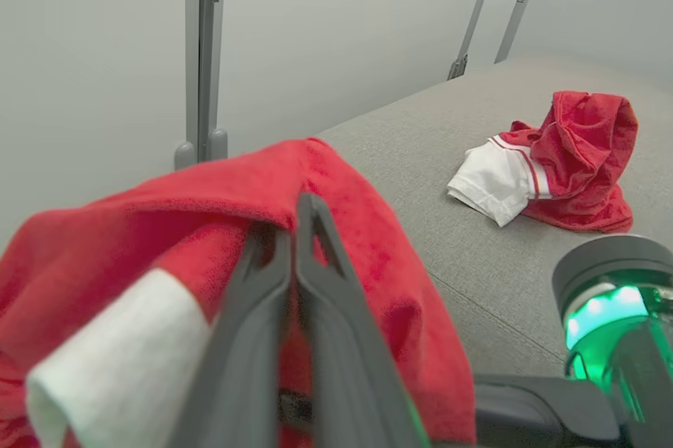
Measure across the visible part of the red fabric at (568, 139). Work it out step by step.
Actual size ≈ 14.3 cm
Opposite edges: (563, 228), (571, 91)
Size in pixels = √((571 − 563)² + (228 − 91)²) = 137 px
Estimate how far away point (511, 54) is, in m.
1.50
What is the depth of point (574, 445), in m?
0.11
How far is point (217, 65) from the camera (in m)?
0.76
